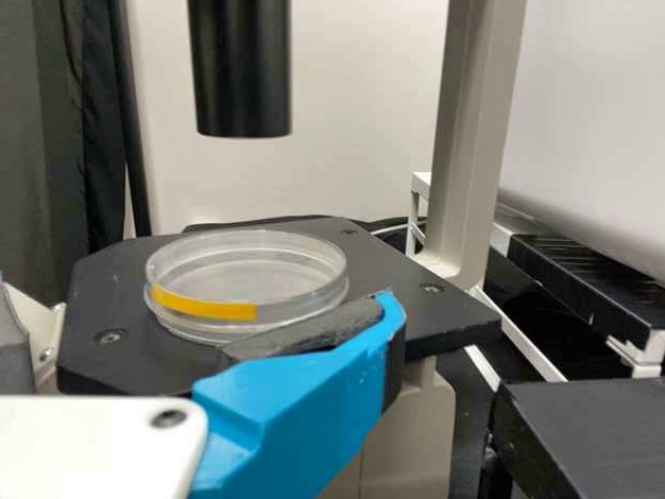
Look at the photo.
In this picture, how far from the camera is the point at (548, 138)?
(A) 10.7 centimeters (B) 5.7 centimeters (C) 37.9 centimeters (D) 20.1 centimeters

(C)

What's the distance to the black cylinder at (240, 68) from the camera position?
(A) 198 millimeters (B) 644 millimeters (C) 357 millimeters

(A)

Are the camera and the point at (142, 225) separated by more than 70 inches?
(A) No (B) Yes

(A)

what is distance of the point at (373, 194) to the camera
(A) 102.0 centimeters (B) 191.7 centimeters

(A)

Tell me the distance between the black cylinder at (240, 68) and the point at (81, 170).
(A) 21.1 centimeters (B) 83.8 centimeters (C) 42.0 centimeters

(B)

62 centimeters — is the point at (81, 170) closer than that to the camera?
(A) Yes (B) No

(B)

